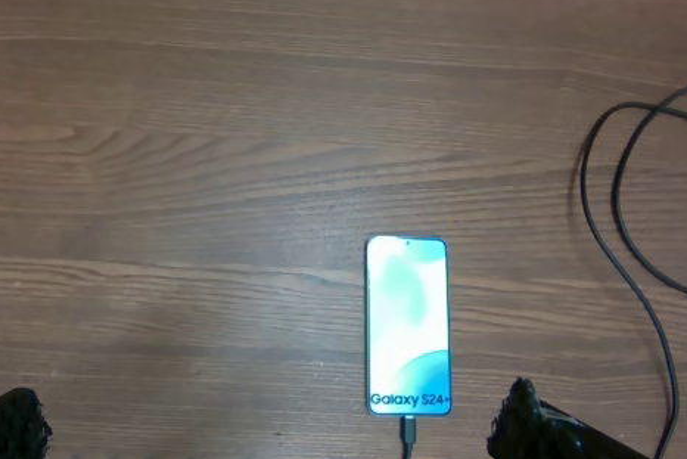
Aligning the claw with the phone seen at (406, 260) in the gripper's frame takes 0.118 m to the right and 0.133 m down.
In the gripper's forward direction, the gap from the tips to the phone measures 0.321 m.
